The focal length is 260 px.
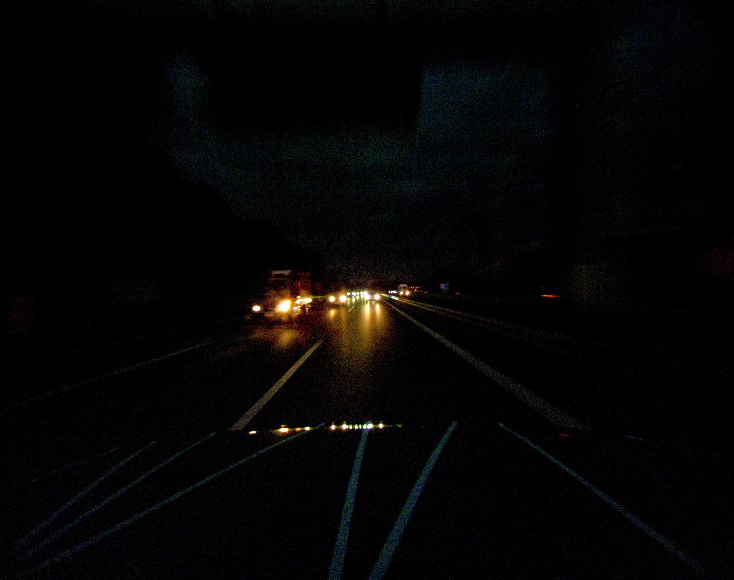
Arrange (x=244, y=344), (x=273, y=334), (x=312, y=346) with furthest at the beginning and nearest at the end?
(x=273, y=334) > (x=244, y=344) > (x=312, y=346)

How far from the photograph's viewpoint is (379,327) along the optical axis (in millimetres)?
11573

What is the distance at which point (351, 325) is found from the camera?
1253cm

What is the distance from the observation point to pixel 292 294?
14.3 meters

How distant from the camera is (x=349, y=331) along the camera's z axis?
10503 mm

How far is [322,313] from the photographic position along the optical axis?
1902cm

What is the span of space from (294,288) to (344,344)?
7.62 metres

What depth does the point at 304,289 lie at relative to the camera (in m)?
16.6

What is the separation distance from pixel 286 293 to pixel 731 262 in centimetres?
8923

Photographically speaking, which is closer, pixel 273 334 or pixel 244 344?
pixel 244 344

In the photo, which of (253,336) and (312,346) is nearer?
(312,346)

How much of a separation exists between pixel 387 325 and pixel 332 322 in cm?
316

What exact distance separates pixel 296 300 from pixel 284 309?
1.35m

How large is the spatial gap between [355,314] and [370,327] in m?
6.25

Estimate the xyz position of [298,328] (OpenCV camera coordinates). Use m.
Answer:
(-3.25, 1.64, 11.90)

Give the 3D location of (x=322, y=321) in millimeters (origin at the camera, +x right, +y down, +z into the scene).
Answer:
(-2554, 1594, 14275)

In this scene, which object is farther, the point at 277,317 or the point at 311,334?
the point at 277,317

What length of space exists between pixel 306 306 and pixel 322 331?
22.7ft

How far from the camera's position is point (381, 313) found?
1812 centimetres

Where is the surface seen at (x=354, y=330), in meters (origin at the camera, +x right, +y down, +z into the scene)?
(-0.59, 1.57, 10.72)

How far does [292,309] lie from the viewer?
14.2 meters

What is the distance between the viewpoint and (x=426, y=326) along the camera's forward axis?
11.6 meters

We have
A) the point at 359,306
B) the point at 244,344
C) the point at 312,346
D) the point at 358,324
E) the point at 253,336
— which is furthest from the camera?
the point at 359,306
